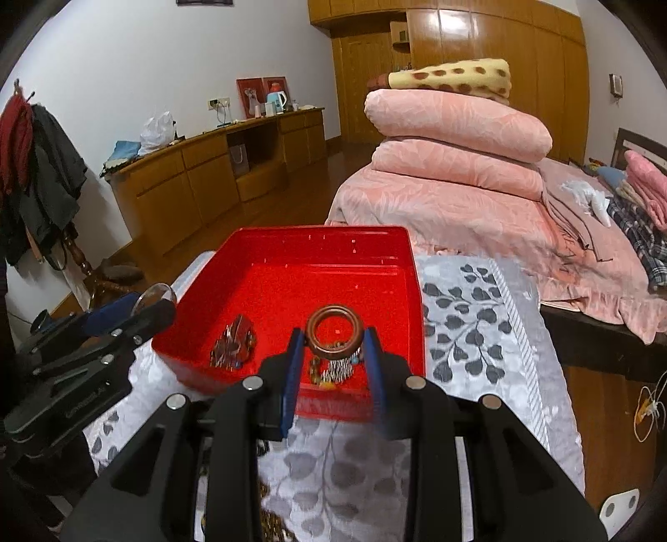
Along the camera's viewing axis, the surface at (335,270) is 0.372 m out.
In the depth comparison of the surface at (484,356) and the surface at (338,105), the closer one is the surface at (484,356).
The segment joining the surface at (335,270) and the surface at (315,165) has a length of 2.531 m.
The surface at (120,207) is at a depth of 1.260 m.
